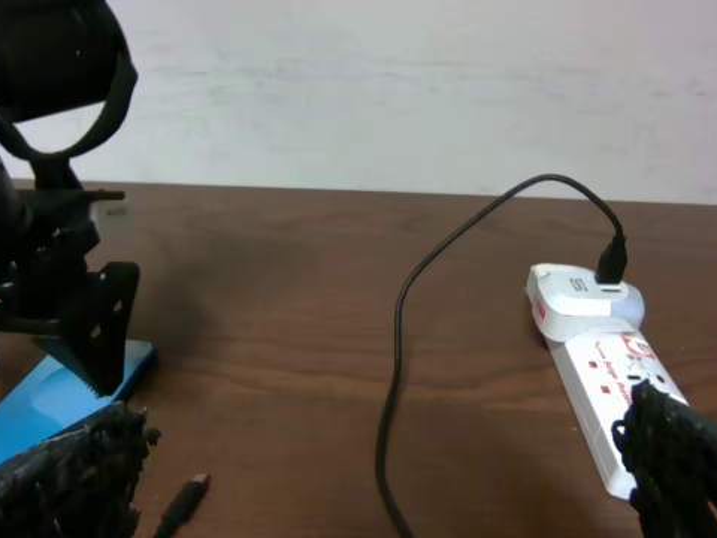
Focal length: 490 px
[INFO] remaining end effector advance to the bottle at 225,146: bottle not visible
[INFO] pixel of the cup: not in the image
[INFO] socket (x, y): 613,372
